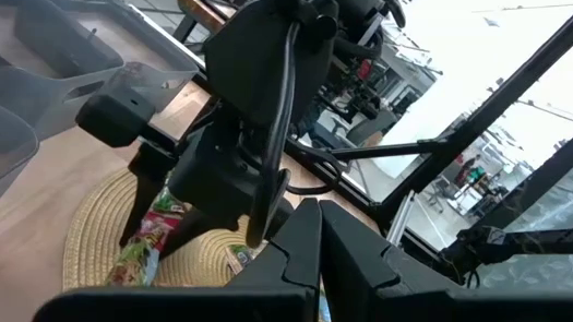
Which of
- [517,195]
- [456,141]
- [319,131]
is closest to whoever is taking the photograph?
[456,141]

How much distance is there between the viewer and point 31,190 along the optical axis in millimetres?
263

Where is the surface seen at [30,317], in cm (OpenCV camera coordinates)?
(-14.6, 8.9, 20.3)

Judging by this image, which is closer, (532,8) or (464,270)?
(464,270)

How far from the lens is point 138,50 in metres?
0.572

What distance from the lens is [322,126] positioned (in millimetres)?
2747

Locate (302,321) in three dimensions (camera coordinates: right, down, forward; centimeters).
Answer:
(0.2, 1.6, 3.6)

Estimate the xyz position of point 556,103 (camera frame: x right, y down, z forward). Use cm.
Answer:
(186.6, -40.1, 239.0)

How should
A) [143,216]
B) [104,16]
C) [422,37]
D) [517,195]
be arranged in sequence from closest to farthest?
[143,216], [104,16], [517,195], [422,37]

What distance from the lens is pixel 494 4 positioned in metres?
3.273

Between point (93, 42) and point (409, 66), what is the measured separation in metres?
3.740

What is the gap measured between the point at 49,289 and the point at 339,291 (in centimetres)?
21.9

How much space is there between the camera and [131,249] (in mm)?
242

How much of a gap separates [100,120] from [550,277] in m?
1.846

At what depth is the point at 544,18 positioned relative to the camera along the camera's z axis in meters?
3.063

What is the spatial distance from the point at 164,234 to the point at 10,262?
9.0 centimetres

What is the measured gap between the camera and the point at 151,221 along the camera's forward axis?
251 mm

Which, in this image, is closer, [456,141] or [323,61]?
[323,61]

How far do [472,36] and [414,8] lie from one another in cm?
64.8

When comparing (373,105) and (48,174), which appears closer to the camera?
(48,174)

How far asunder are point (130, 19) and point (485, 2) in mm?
3703

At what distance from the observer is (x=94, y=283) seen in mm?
241

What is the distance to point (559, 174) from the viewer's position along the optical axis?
5.003ft
